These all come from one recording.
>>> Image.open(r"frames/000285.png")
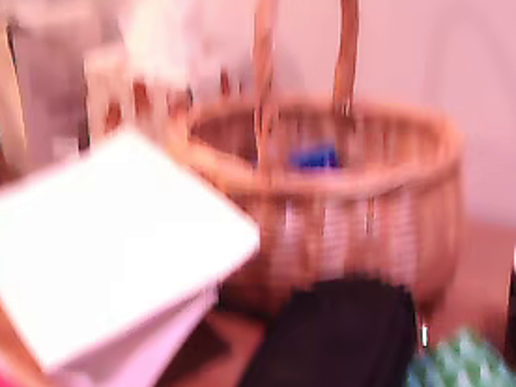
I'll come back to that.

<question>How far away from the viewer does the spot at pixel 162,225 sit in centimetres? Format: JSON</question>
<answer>{"value_cm": 52.9}</answer>
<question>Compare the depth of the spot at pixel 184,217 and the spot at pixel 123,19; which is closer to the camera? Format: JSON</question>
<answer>{"value": "spot at pixel 184,217"}</answer>
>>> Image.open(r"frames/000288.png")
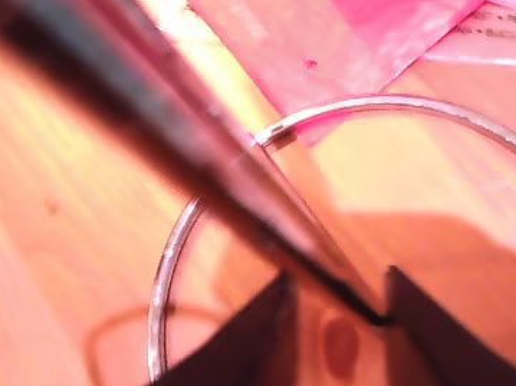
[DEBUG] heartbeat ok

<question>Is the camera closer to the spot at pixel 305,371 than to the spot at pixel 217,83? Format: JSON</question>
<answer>{"value": true}</answer>
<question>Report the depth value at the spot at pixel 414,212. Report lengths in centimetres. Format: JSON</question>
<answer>{"value_cm": 19.7}</answer>
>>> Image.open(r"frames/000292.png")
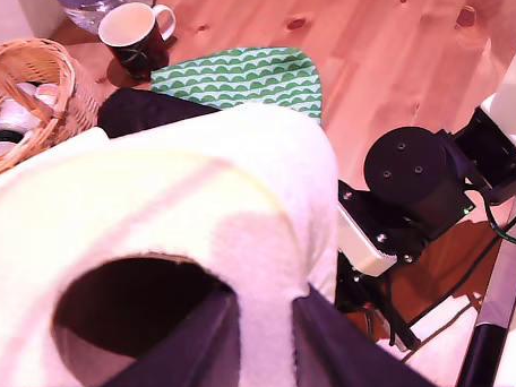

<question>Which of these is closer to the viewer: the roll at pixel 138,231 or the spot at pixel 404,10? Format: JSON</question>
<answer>{"value": "roll at pixel 138,231"}</answer>
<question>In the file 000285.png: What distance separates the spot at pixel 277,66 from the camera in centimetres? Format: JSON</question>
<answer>{"value_cm": 79.3}</answer>
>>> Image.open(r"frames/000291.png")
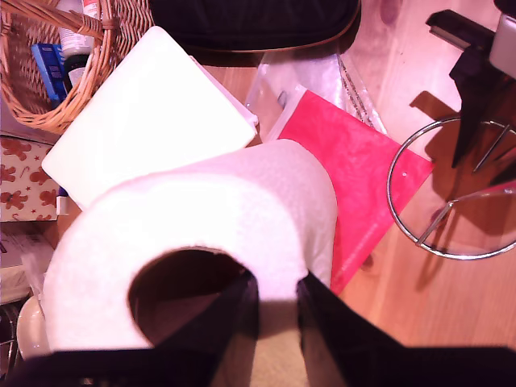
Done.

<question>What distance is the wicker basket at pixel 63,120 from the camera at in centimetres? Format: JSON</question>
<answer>{"value_cm": 40.3}</answer>
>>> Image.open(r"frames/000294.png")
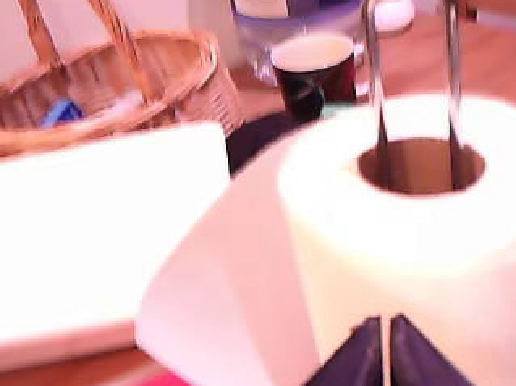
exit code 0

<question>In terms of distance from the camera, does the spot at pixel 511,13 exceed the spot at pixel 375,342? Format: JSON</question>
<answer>{"value": true}</answer>
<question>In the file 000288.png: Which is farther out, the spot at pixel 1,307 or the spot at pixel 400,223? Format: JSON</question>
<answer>{"value": "spot at pixel 1,307"}</answer>
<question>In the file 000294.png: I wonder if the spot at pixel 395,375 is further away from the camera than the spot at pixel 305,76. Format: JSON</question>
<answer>{"value": false}</answer>
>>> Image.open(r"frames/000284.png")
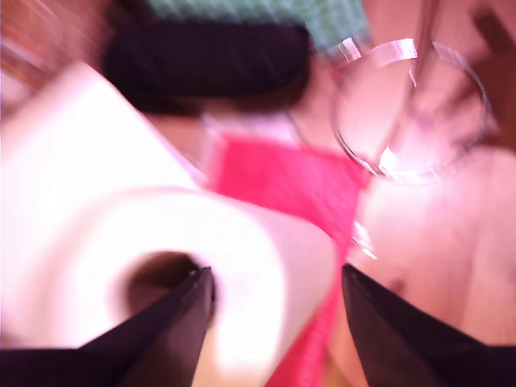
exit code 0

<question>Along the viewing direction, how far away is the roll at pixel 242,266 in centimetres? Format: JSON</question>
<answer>{"value_cm": 13.7}</answer>
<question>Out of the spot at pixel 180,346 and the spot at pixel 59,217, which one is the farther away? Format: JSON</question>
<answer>{"value": "spot at pixel 59,217"}</answer>
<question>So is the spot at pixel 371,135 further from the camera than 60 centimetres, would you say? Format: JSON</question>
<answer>{"value": false}</answer>
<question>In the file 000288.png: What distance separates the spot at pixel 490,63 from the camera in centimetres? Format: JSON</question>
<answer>{"value_cm": 20.4}</answer>
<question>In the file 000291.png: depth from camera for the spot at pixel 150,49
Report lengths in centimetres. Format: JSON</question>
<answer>{"value_cm": 36.7}</answer>
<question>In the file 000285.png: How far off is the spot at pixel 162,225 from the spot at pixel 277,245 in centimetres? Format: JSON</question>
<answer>{"value_cm": 7.9}</answer>
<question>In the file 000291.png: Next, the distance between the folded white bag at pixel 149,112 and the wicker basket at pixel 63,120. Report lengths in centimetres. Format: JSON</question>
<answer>{"value_cm": 10.0}</answer>
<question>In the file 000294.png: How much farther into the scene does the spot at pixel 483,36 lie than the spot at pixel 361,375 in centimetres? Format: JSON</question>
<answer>{"value_cm": 76.0}</answer>
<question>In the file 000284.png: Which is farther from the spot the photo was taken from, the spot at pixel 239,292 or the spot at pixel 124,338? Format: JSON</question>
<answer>{"value": "spot at pixel 239,292"}</answer>
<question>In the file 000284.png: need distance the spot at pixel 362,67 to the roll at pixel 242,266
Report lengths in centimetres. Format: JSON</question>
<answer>{"value_cm": 30.1}</answer>
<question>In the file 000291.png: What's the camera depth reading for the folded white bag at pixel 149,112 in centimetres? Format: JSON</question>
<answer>{"value_cm": 38.6}</answer>
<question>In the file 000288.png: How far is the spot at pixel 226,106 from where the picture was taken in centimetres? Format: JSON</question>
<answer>{"value_cm": 22.8}</answer>
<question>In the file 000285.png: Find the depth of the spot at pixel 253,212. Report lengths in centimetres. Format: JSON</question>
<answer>{"value_cm": 55.2}</answer>
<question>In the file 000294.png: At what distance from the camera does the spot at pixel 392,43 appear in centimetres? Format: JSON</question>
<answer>{"value_cm": 89.5}</answer>
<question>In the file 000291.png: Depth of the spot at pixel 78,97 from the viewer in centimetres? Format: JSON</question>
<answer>{"value_cm": 38.7}</answer>
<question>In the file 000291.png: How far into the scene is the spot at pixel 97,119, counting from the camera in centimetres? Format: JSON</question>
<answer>{"value_cm": 39.7}</answer>
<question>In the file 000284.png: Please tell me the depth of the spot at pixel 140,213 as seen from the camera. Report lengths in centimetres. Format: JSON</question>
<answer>{"value_cm": 15.1}</answer>
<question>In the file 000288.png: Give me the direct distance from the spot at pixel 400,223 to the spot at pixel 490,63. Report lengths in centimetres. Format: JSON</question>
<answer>{"value_cm": 6.1}</answer>
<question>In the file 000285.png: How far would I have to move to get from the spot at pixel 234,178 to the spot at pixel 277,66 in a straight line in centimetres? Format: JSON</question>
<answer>{"value_cm": 26.6}</answer>
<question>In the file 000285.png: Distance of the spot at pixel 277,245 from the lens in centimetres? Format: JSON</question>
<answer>{"value_cm": 55.5}</answer>
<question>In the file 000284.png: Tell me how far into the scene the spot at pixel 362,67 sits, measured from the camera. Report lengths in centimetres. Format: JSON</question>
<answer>{"value_cm": 36.9}</answer>
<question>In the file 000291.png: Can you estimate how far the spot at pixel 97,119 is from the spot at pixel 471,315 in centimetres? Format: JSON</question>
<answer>{"value_cm": 42.8}</answer>
